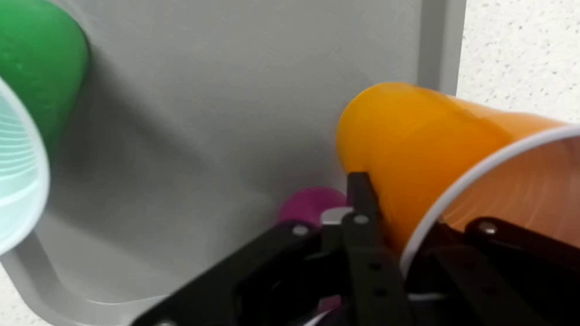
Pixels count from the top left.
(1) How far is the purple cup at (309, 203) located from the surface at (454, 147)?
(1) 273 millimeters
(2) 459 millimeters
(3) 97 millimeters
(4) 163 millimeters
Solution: (4) 163 millimeters
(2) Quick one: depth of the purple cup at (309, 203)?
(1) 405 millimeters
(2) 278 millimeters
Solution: (2) 278 millimeters
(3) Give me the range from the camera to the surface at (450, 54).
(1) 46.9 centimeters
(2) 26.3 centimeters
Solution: (2) 26.3 centimeters
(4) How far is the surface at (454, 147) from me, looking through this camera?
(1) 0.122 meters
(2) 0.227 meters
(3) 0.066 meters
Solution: (1) 0.122 meters
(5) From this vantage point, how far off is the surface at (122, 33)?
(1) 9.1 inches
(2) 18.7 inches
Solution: (1) 9.1 inches
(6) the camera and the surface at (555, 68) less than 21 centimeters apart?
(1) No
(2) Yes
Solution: (1) No
